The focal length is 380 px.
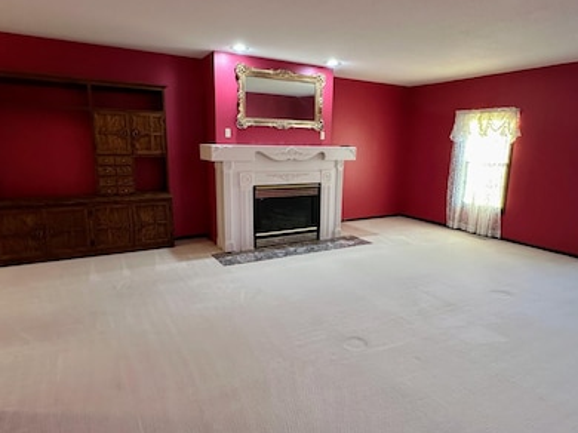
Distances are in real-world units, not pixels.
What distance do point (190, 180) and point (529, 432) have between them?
4732mm

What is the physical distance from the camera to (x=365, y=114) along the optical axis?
6602 millimetres

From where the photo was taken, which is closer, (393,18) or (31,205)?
(393,18)

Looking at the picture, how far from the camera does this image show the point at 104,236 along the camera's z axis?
4.76 metres

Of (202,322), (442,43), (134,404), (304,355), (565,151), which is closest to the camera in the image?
(134,404)

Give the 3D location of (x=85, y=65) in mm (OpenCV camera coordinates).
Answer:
(-2392, -1778, 4624)

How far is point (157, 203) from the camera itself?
497cm

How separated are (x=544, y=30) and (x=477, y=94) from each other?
97.3 inches

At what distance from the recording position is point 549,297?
11.3ft

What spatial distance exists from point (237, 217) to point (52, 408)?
10.3 feet

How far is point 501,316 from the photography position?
3.05m

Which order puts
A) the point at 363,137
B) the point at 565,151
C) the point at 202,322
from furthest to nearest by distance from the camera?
the point at 363,137
the point at 565,151
the point at 202,322

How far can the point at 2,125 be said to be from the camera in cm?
442

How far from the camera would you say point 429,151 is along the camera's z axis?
21.8 ft

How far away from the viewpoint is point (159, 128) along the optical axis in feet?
16.0

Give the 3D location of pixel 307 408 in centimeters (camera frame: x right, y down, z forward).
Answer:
(11, 103, 201)

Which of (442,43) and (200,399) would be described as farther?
(442,43)

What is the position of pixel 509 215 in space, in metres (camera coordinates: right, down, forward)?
(3.30, -0.01, 5.44)

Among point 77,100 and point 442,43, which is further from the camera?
point 77,100

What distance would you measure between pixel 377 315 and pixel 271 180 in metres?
2.64

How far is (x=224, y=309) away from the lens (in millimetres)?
3228

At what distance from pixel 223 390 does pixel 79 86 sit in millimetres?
4151

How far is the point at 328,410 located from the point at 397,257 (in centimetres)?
299
